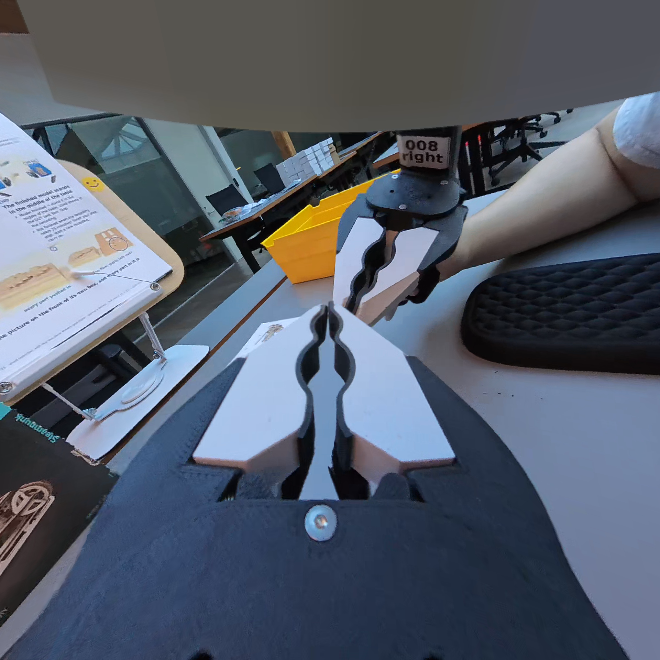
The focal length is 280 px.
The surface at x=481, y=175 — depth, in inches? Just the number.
91
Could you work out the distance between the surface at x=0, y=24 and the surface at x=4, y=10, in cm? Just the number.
13
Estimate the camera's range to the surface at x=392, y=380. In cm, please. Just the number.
9
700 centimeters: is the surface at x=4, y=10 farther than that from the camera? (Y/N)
N
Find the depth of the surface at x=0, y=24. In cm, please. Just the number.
278
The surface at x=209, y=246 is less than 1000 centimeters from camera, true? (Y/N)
Y
